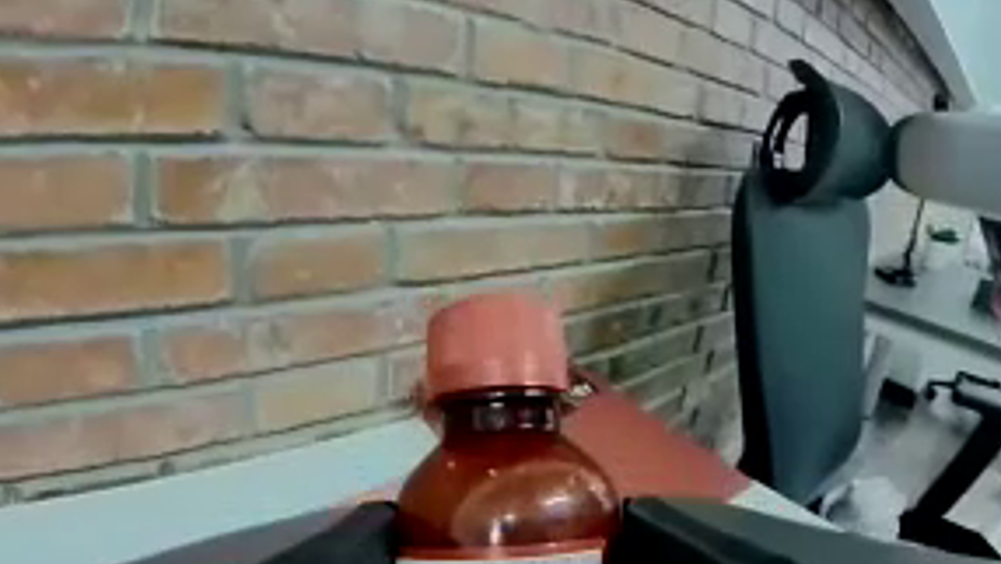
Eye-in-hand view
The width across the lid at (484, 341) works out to 17 mm.
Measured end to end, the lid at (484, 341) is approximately 25 mm.
